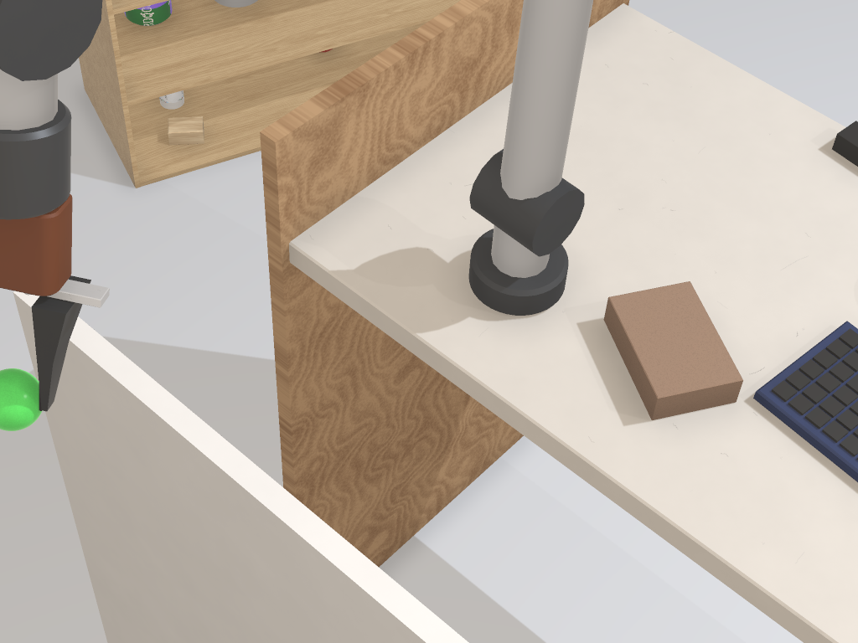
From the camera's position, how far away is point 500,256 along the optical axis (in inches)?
52.21

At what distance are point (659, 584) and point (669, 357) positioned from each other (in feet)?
2.803

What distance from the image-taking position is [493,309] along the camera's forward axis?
135.0cm

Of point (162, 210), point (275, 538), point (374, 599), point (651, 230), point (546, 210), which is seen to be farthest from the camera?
point (162, 210)

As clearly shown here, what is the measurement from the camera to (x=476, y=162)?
1.482 m

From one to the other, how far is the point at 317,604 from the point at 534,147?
417 mm

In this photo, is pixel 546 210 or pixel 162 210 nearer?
pixel 546 210

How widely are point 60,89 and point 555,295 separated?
161.4cm

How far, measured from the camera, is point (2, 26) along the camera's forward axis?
2.425 feet

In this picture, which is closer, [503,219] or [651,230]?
[503,219]

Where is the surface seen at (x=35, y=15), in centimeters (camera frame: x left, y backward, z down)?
(20.3, -75.1, -15.8)

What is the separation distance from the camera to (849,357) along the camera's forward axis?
4.303 ft

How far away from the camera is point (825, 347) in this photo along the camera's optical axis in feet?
4.339

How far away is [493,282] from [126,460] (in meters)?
0.366

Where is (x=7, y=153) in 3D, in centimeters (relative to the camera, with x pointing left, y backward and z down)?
(23.0, -79.2, -9.1)

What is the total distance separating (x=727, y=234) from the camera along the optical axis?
1.431 m

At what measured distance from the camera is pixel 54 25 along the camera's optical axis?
30.12 inches

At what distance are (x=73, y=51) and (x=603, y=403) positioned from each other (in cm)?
64.9

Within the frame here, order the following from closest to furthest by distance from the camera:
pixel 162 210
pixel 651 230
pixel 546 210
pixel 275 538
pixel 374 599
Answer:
pixel 374 599, pixel 275 538, pixel 546 210, pixel 651 230, pixel 162 210

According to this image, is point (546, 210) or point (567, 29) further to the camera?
point (546, 210)

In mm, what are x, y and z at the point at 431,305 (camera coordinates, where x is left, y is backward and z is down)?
(-2, -1355, -15)

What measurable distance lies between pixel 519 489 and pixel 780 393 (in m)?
0.908

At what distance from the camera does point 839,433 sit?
1.256 meters
